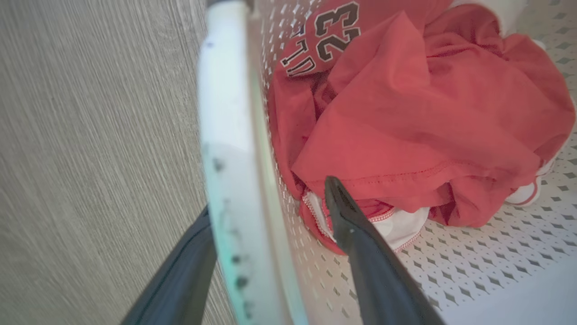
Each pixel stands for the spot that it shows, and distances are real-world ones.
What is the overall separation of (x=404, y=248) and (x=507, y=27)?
0.20m

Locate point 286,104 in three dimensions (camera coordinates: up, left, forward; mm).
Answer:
(35, 0, 152)

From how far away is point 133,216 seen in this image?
200 millimetres

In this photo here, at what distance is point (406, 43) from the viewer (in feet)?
0.34

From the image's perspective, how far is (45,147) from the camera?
17.9cm

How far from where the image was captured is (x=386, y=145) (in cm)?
13.5

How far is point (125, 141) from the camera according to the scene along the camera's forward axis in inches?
7.40

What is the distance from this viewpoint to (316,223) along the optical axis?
0.18m

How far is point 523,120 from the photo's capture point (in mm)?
150

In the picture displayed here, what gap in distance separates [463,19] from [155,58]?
0.24 metres

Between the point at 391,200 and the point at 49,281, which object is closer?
the point at 391,200

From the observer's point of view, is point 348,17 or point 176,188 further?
point 176,188

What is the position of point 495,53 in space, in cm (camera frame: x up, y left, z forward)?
(7.6, -15.7, 15.9)

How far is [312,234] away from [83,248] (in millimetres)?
215

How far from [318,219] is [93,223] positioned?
0.20 meters

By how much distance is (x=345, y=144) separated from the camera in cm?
13.5

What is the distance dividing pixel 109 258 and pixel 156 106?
153mm

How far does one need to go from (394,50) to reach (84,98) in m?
0.23

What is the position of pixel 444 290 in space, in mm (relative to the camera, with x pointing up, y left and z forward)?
(-91, -106, 142)

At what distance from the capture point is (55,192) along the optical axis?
18.6 cm
